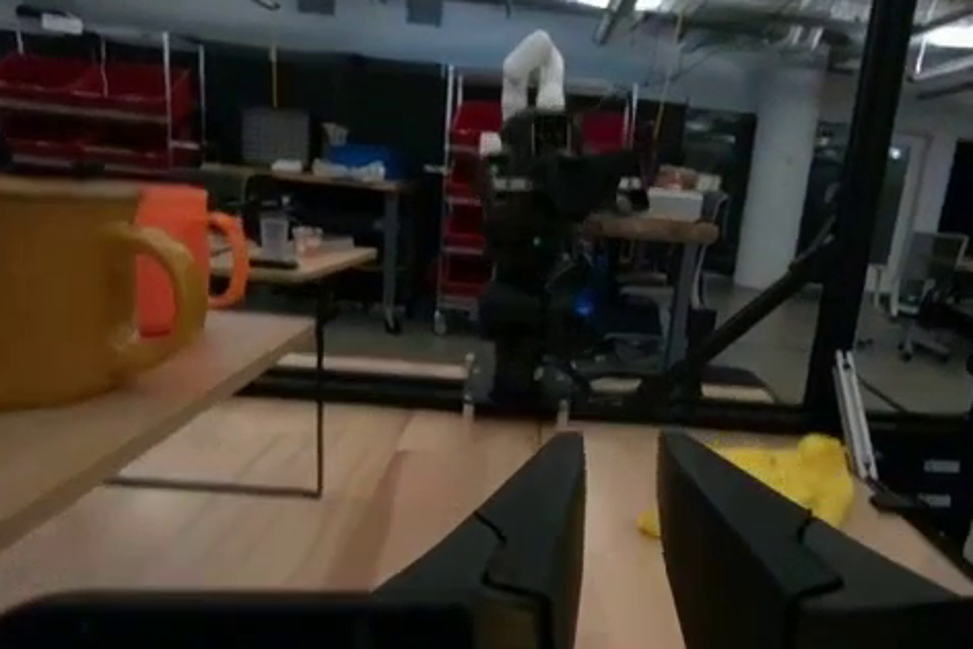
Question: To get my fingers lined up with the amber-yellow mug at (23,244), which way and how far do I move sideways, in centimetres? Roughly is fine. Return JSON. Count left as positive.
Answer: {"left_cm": 24}

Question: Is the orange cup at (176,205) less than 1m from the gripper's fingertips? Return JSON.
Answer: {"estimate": true}

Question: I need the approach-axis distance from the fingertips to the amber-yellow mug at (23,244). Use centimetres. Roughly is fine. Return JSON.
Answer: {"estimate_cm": 18}

